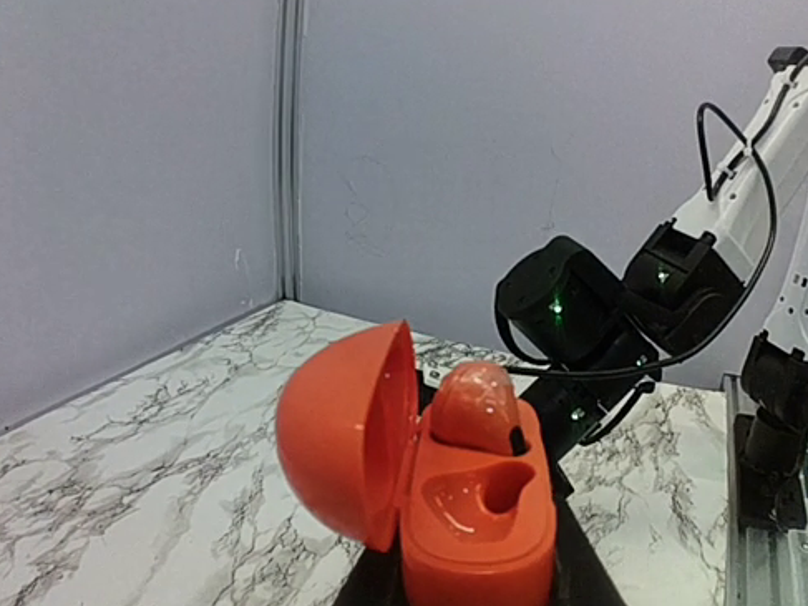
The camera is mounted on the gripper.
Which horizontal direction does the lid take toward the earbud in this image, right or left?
right

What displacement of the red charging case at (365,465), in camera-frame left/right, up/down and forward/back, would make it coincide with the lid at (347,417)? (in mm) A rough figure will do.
left: 3, up: 5, forward: 3

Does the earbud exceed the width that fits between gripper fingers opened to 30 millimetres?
no

